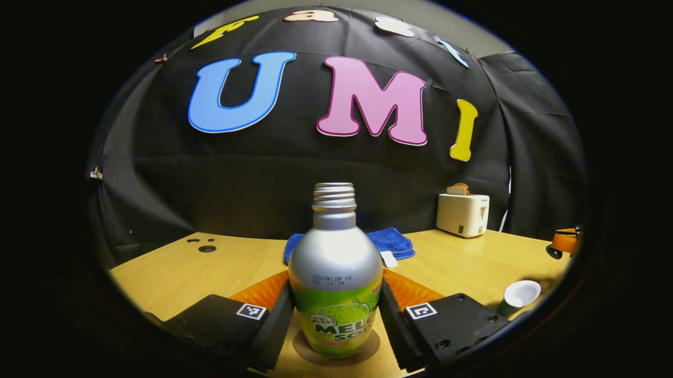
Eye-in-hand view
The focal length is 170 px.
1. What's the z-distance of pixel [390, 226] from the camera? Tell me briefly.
The image puts pixel [390, 226] at a depth of 53.7 centimetres.
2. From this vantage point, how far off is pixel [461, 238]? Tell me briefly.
Pixel [461, 238] sits 44.4 centimetres from the camera.
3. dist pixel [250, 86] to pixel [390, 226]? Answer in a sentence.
In the real scene, pixel [250, 86] and pixel [390, 226] are separated by 66.5 centimetres, point to point.
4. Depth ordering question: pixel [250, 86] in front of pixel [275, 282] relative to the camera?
no
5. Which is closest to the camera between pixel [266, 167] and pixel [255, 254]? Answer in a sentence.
In this photo, of pixel [266, 167] and pixel [255, 254], the one closer to the camera is pixel [255, 254].
